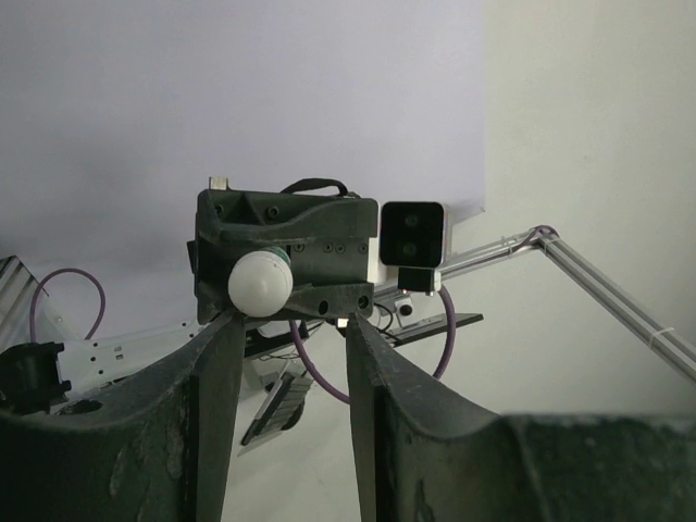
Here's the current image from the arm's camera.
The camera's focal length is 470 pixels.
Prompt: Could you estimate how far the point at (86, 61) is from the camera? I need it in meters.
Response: About 0.631 m from the camera.

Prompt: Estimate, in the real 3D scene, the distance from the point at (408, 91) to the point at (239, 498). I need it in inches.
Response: It's about 56.6 in.

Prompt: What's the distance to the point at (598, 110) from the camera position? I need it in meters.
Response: The point at (598, 110) sits about 1.005 m away.

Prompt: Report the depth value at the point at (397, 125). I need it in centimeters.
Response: It's 84.2 cm away.

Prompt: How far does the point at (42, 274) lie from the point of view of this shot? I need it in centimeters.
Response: It's roughly 78.5 cm from the lens.

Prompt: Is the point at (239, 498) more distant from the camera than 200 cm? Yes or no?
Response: no

